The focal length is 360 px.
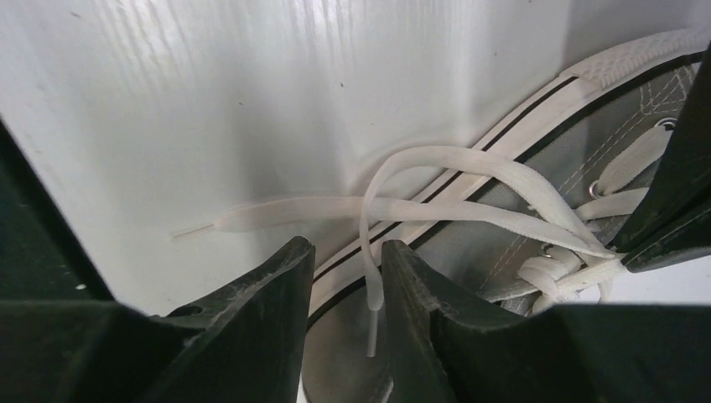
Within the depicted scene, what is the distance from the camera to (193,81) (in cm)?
12.6

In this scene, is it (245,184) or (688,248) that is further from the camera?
(245,184)

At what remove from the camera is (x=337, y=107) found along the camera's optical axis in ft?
0.470

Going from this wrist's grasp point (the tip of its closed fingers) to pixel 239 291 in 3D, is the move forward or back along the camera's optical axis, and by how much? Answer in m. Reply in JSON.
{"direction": "back", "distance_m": 0.061}

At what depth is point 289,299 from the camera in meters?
0.089

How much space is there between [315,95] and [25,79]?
0.306ft

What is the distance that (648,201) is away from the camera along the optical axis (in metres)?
0.112

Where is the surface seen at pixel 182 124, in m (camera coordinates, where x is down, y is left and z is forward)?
(-0.028, 0.062, 0.132)

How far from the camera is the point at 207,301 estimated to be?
0.257ft

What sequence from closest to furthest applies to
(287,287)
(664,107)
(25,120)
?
(287,287)
(25,120)
(664,107)

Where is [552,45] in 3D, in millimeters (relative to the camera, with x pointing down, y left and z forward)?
(-66, -85, 153)

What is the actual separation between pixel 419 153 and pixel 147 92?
0.108 m

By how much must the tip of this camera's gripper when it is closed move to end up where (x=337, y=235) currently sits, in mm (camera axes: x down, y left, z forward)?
(-1, 5, 23)

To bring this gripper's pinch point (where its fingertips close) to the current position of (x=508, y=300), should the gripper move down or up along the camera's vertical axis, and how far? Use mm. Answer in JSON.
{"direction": "down", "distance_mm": 24}

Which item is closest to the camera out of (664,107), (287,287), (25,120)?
(287,287)

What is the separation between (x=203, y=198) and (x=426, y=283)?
0.099 m

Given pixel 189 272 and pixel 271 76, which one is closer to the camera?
pixel 271 76

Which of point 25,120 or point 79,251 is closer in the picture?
point 25,120

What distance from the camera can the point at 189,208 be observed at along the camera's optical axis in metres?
0.148

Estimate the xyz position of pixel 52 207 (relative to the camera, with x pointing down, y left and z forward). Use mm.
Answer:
(3, 112, 134)

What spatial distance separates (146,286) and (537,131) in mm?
180

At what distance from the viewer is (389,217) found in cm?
15.6

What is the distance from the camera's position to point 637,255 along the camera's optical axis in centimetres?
12.0

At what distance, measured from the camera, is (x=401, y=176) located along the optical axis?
0.166 metres

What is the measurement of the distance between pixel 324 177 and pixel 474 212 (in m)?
0.063

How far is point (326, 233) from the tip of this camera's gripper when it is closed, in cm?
2.3
